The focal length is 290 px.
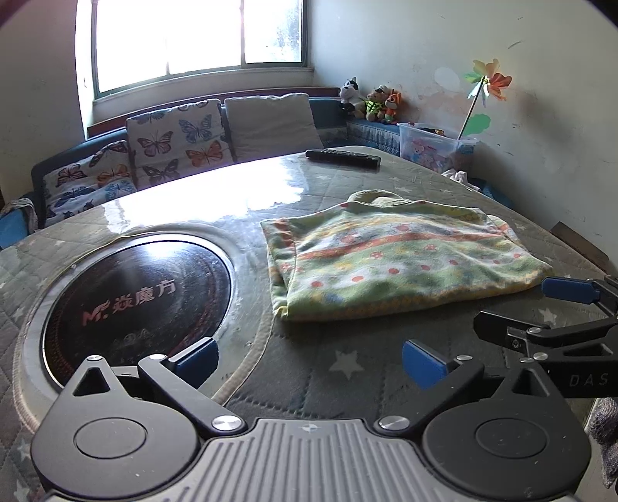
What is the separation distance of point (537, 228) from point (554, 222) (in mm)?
1135

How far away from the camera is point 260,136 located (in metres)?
1.66

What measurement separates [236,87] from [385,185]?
7.784 ft

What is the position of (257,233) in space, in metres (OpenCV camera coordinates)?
(-0.064, -0.046, 0.339)

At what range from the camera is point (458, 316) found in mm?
229

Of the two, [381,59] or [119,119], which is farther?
[381,59]

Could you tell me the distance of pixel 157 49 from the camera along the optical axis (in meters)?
1.65

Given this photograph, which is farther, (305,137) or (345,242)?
(305,137)

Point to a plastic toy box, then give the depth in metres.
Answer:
[432,148], 1.363 metres

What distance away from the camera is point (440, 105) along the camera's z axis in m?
1.46

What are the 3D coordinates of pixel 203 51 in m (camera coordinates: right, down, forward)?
(-0.969, -1.977, 1.883)

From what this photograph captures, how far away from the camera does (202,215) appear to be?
382mm

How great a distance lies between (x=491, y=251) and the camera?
286mm

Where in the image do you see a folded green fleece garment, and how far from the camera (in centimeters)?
(401, 263), 25.0 centimeters

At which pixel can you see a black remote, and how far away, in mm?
(343, 157), 573 mm

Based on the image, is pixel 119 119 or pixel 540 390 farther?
pixel 119 119

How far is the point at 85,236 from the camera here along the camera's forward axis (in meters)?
0.35

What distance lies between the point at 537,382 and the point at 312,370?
149 millimetres

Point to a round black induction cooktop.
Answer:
(135, 301)

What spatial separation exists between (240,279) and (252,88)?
102.56 inches

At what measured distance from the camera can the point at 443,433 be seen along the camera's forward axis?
5.3 cm
